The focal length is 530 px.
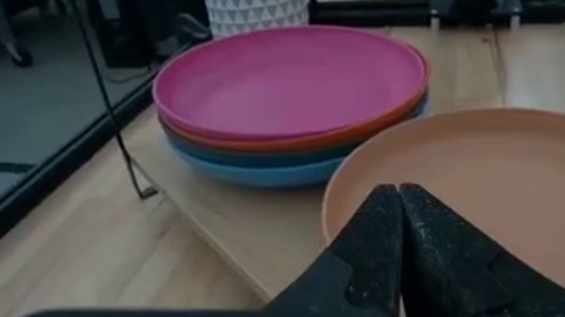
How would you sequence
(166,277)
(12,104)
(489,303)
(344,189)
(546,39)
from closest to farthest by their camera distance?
(489,303), (344,189), (166,277), (546,39), (12,104)

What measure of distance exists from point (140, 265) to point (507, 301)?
13.74 inches

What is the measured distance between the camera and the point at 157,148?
44.4 cm

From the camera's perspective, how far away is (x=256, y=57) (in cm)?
44.8

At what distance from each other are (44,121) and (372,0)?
238.6 centimetres

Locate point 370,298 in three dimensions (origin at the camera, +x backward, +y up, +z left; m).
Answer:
(-0.062, -0.016, -0.010)

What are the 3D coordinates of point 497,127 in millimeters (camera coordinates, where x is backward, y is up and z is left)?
(-315, 19, -135)

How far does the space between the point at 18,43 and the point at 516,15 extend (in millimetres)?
3650

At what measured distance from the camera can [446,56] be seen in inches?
24.09

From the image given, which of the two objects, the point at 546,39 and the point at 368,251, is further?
the point at 546,39

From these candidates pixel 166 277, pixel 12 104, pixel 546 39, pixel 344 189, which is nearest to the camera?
pixel 344 189

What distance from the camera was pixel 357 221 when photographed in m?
0.09

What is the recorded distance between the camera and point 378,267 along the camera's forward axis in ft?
0.23

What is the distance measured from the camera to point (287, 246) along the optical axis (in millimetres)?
310

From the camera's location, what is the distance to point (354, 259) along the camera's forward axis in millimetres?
72

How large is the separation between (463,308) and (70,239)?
15.82 inches

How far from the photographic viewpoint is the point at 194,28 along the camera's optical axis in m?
0.74

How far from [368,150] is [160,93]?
16.2 centimetres

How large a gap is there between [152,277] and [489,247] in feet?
1.06

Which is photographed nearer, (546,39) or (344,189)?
(344,189)

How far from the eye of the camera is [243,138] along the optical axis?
0.32 metres

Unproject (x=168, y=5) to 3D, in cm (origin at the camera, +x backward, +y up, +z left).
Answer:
(-291.9, 83.3, 60.7)

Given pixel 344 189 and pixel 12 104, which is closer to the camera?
pixel 344 189
